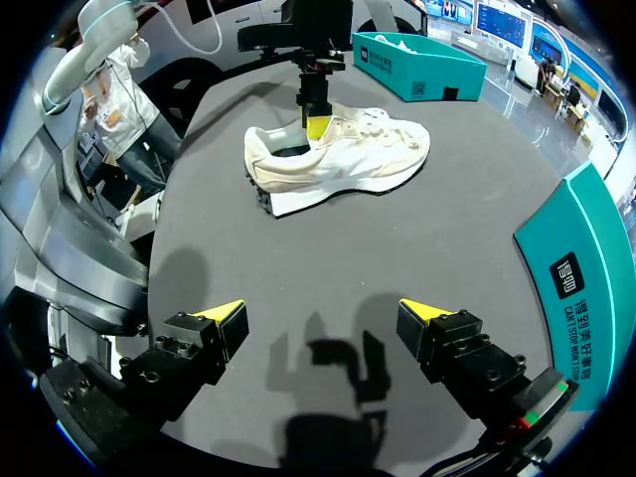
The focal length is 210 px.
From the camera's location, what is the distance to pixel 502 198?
26.9 cm

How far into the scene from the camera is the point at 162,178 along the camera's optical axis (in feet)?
3.256

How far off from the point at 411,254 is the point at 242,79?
35.92 inches

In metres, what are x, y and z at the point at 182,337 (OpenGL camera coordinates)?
(-0.056, -0.043, -0.062)

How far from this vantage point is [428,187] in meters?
0.298

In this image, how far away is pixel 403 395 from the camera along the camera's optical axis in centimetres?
16.7

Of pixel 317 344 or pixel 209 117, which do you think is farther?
pixel 209 117

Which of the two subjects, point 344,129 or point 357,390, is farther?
point 344,129

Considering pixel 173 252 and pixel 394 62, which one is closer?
pixel 173 252

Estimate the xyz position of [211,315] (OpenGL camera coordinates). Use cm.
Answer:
(-5.4, -4.3, -8.6)

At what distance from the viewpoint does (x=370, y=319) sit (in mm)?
220

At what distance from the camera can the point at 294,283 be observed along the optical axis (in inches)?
9.93

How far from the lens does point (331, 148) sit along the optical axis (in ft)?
0.780

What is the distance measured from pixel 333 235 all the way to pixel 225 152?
318mm

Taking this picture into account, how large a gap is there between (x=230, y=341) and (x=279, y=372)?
6.20 inches

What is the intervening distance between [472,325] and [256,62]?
8.866 feet

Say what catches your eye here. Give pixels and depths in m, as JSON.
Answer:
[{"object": "shoe", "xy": [348, 153], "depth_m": 0.249}]

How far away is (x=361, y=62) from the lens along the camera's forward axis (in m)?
0.549
